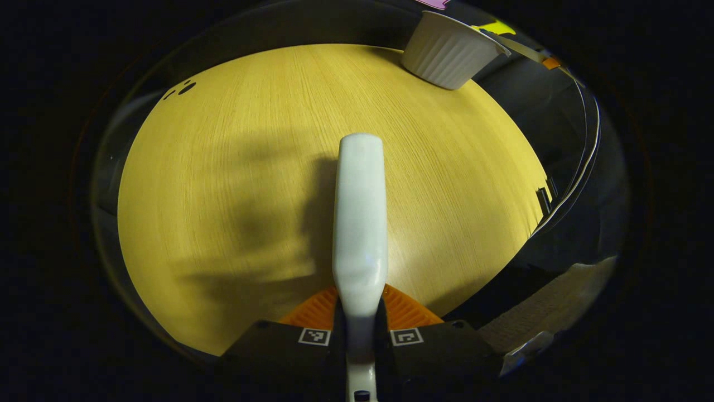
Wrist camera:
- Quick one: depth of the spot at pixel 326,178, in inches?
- 7.1 inches.
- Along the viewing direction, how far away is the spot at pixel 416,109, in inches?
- 9.5 inches.
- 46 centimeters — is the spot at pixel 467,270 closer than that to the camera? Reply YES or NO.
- YES.
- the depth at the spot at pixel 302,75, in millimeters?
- 209 millimeters.
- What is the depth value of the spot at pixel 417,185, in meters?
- 0.204 meters.
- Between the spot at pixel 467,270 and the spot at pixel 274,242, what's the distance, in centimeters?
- 24.3 centimeters.
